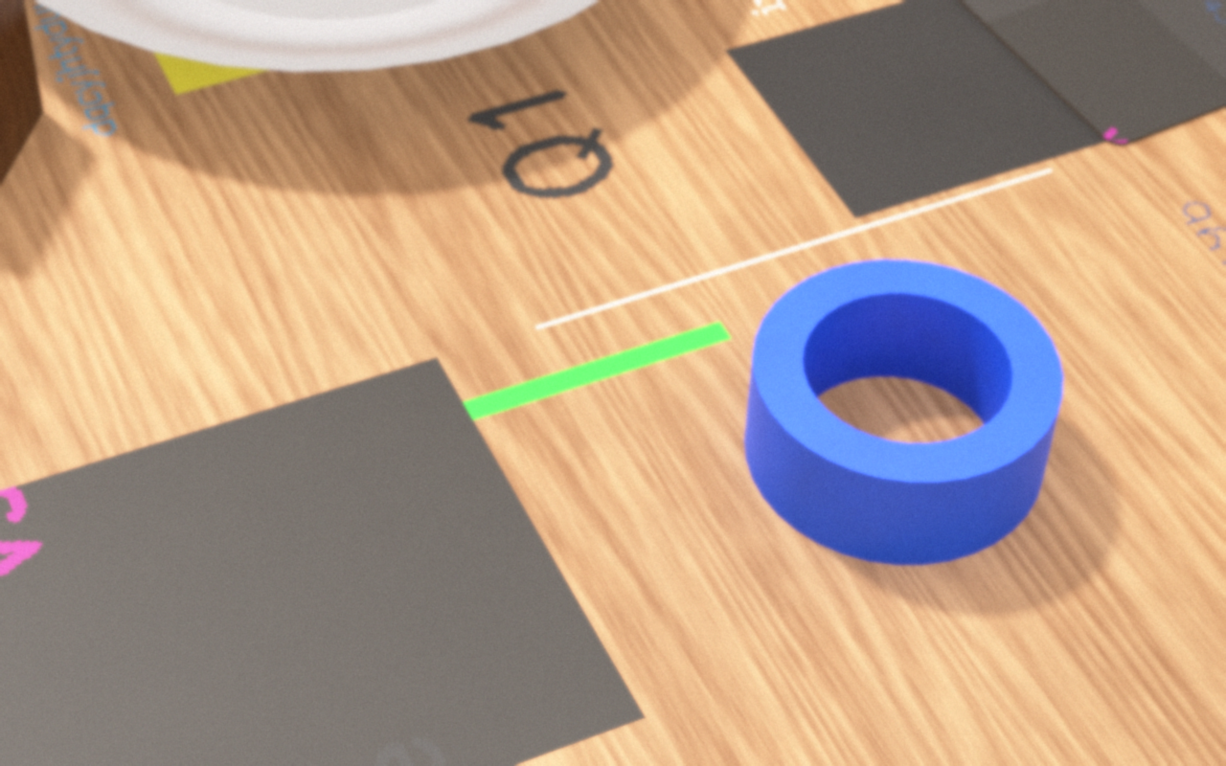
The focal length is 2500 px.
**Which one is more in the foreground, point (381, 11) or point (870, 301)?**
Point (870, 301) is closest.

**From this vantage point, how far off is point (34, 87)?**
Looks like 17.3 inches.

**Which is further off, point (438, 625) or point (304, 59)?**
That's point (304, 59).

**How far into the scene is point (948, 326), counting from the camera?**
It's roughly 15.5 inches from the lens.

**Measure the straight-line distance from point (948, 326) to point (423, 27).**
Roughly 4.4 inches in a straight line.

